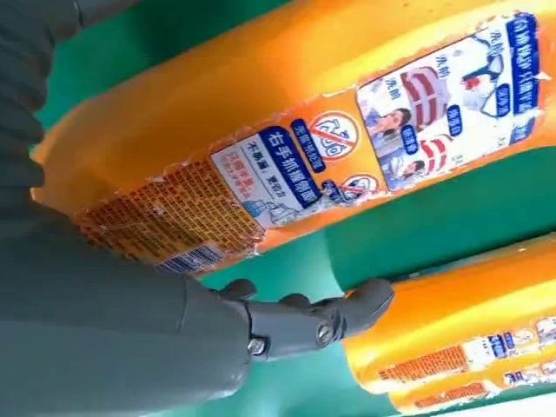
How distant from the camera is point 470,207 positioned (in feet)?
0.76

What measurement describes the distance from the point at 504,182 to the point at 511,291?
8.1 cm

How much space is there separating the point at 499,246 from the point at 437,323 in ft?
0.24

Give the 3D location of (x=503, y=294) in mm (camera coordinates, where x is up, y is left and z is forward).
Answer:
(-59, -154, 247)

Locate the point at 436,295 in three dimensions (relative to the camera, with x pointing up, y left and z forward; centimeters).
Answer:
(-6.3, -11.5, 26.4)

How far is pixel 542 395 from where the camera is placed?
1.981ft

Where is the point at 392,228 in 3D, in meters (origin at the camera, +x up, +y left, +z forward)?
(-0.013, -0.076, 0.244)

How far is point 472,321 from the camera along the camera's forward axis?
0.25 metres

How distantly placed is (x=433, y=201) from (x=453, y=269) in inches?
2.86

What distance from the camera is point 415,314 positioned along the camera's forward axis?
0.873 feet

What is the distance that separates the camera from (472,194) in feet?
0.73

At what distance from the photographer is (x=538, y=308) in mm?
242

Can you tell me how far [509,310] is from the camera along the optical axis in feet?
0.81

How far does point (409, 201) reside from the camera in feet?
0.74

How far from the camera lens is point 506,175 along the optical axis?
21.3 centimetres
